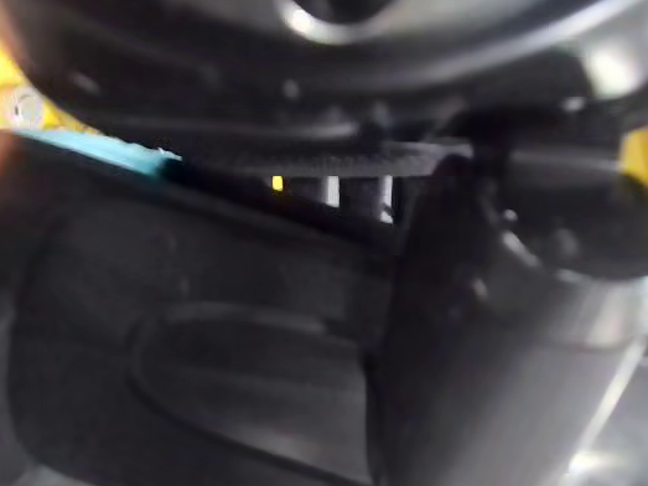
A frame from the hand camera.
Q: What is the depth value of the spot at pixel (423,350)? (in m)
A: Around 0.057 m
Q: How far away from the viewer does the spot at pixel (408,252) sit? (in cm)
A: Around 6.0 cm
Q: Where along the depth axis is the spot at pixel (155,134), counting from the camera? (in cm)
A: Around 5.7 cm
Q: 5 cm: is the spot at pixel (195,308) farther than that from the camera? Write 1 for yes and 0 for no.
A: 1
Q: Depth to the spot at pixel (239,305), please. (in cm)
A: Around 7.3 cm
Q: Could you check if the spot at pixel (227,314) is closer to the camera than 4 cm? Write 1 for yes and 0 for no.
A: 0
